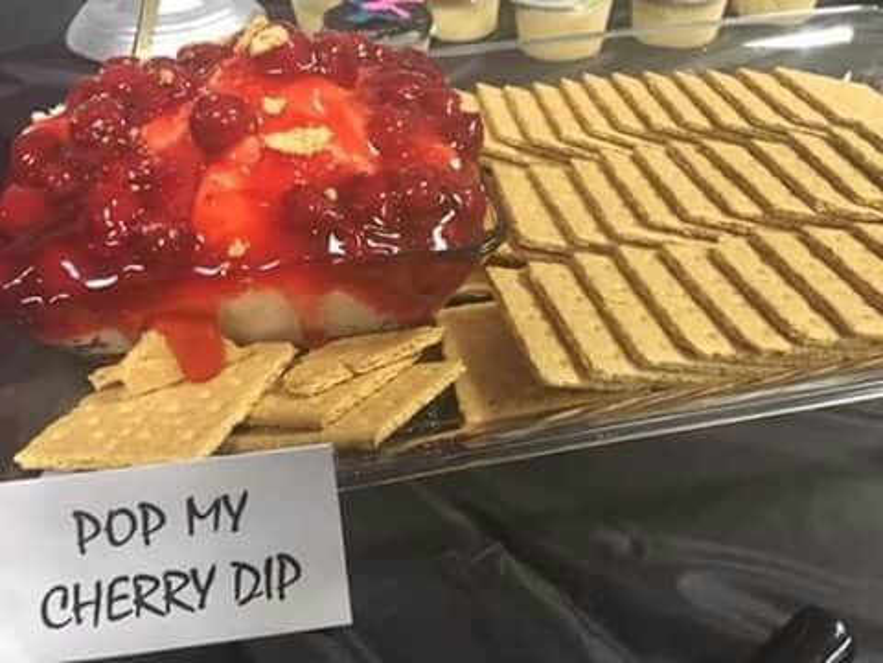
Q1. how long the graham cracker @ 155,420 in real life
A1. roughly 3.2 inches

Q2. The graham cracker @ 155,420 is how far from the camera?
A2. roughly 23.2 inches

